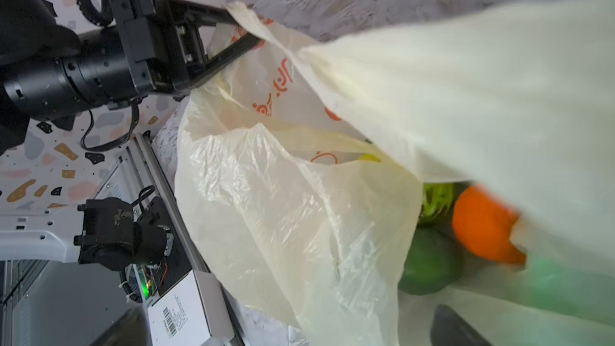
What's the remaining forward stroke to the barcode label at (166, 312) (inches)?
8.6
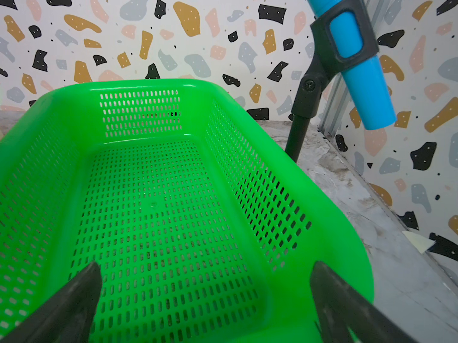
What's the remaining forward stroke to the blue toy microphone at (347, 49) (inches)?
4.6
